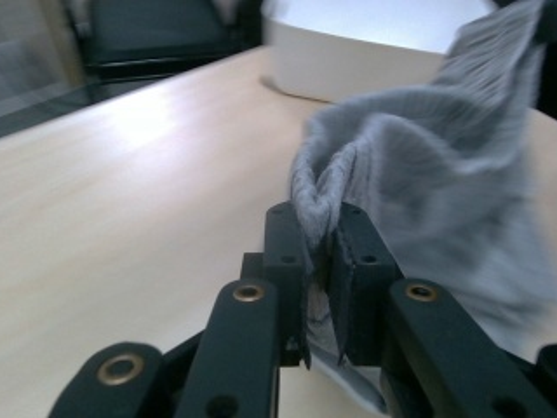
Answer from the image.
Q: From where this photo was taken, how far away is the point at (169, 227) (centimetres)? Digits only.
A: 33.9
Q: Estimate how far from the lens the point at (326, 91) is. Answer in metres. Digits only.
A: 0.467
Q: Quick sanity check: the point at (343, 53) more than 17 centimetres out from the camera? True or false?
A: true
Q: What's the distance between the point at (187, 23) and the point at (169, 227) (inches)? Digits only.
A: 36.0
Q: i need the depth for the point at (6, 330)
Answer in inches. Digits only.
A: 10.6
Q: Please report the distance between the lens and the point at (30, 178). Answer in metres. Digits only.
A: 0.360
